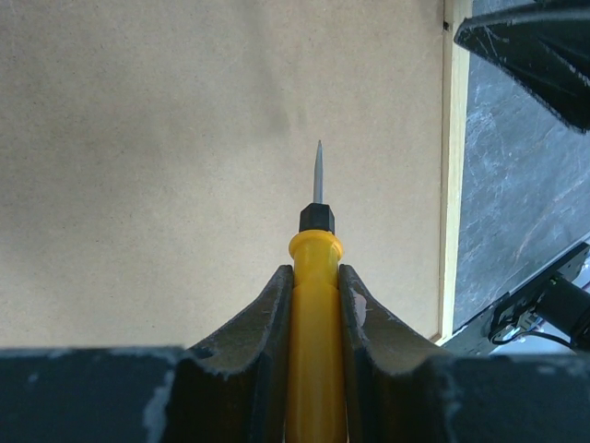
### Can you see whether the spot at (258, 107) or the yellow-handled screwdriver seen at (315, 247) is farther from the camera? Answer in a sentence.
The spot at (258, 107) is further away.

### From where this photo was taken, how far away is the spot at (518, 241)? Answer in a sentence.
It's roughly 42.9 cm from the lens.

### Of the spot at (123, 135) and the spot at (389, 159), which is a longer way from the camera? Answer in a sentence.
That's the spot at (389, 159).

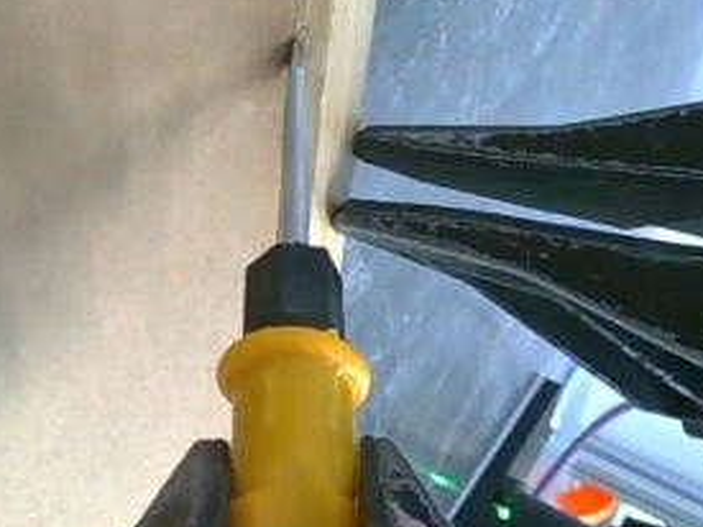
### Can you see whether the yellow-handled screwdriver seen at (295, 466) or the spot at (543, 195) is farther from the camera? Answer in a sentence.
The spot at (543, 195) is further away.

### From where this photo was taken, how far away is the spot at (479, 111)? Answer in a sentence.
It's roughly 32.1 cm from the lens.

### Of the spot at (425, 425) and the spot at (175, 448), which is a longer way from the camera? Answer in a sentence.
That's the spot at (425, 425).

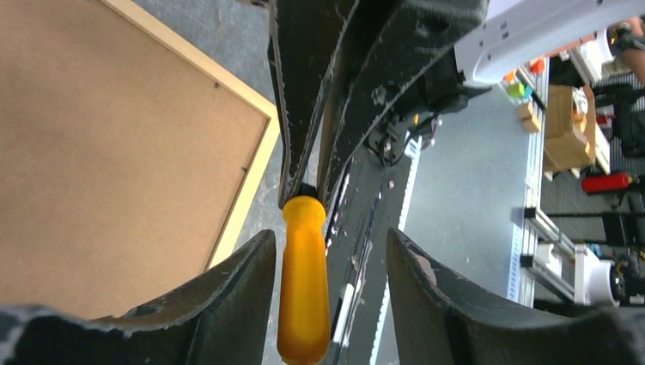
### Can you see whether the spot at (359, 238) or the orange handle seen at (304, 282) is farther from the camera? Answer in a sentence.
The spot at (359, 238) is further away.

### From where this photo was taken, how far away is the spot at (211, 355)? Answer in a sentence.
It's roughly 6.9 cm from the lens.

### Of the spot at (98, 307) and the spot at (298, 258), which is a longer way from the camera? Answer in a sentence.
That's the spot at (98, 307).

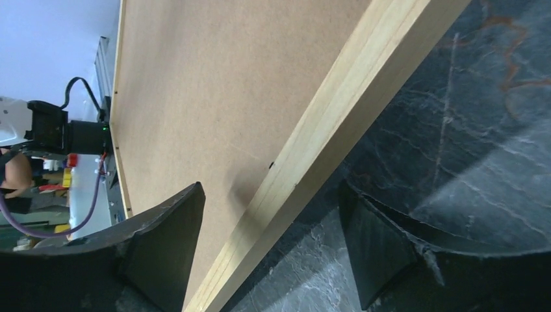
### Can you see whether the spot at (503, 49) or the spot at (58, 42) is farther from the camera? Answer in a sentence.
The spot at (58, 42) is further away.

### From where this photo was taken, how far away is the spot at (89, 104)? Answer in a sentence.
It's roughly 70.4 cm from the lens.

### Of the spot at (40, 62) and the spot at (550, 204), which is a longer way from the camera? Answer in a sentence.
That's the spot at (40, 62).

